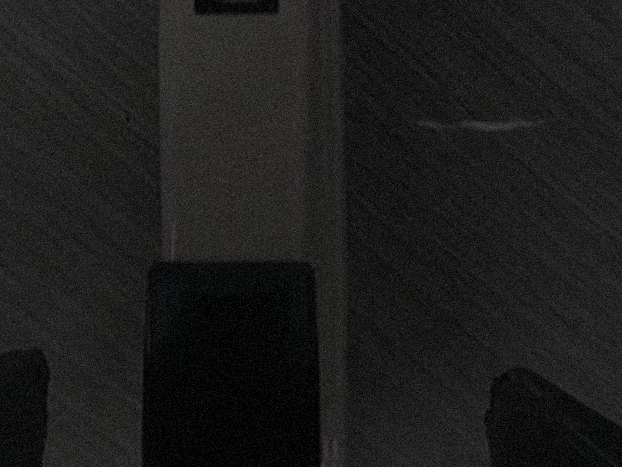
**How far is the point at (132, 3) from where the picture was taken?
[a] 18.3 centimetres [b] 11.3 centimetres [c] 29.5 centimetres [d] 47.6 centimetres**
[a]

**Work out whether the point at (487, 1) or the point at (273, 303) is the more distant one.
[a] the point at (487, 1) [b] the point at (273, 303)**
[a]

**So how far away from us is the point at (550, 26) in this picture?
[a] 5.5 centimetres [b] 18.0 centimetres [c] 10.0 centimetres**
[b]

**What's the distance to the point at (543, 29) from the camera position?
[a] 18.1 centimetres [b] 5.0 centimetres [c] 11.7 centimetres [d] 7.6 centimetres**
[a]

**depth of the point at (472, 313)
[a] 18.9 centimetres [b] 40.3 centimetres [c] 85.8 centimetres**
[a]

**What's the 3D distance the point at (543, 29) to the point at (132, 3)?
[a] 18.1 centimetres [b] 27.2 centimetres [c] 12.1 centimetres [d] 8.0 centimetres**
[d]

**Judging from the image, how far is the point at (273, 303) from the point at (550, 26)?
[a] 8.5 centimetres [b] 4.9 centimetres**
[a]

